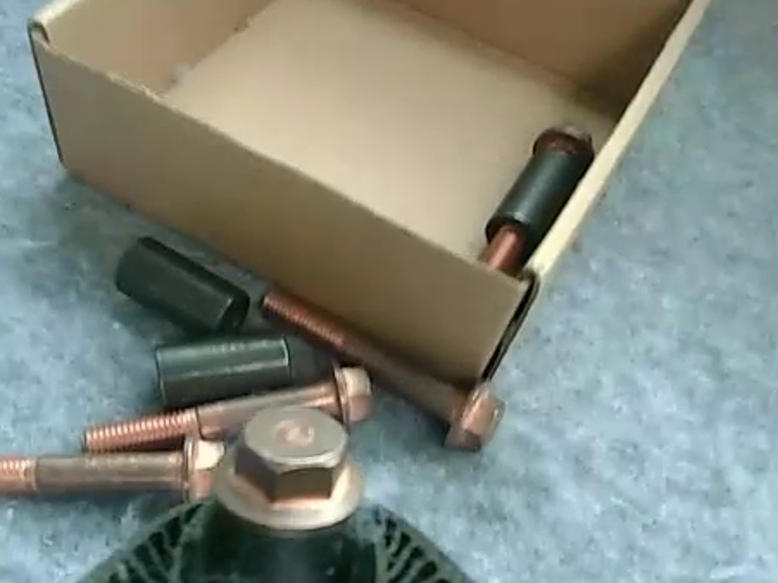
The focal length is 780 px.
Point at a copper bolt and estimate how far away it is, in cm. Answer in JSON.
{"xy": [344, 395], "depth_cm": 19.8}
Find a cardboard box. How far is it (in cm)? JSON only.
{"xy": [328, 114], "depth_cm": 27.3}
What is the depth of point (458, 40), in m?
0.30
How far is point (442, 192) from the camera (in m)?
0.26
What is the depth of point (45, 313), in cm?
22.0
